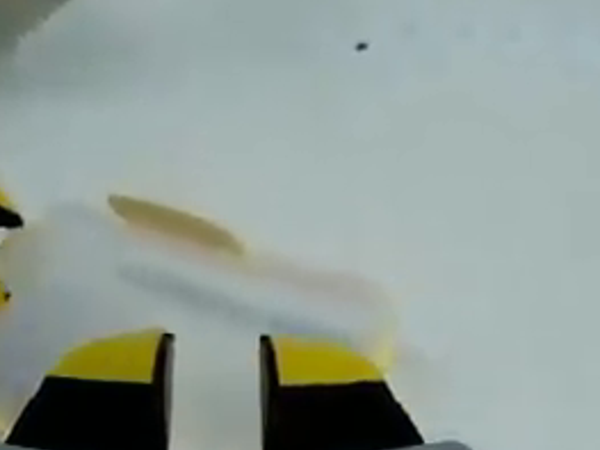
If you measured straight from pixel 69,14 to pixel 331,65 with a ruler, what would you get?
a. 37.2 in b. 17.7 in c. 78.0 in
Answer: b
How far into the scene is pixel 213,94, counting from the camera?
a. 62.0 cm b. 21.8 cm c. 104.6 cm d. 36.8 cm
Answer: d
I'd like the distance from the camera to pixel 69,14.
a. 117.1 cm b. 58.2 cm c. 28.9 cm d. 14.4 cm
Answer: b
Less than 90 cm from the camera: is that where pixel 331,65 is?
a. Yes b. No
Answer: a
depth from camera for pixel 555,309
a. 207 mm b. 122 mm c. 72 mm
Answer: a
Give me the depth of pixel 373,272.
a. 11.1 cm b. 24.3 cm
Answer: b
